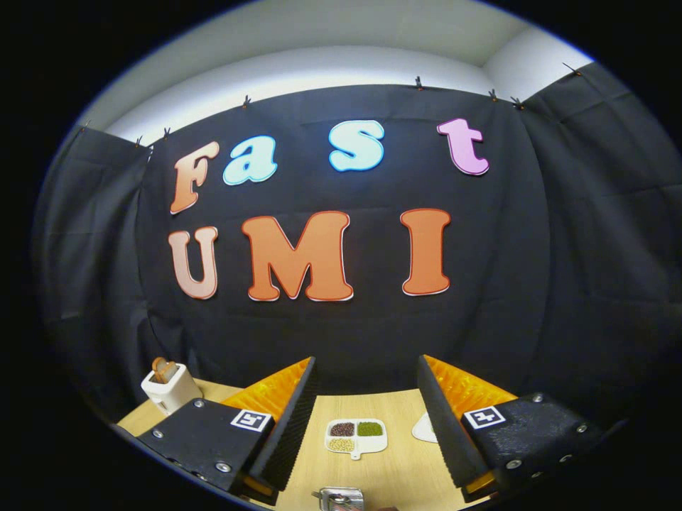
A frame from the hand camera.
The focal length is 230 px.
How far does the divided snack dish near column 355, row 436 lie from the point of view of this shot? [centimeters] around 39.5 cm
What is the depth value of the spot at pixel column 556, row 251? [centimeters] around 56.5 cm
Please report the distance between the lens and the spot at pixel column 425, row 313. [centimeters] around 66.3 cm
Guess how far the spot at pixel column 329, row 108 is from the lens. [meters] around 0.665 m
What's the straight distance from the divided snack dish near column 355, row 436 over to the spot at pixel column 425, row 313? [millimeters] around 466 mm
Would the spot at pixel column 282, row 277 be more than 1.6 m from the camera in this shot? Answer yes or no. no
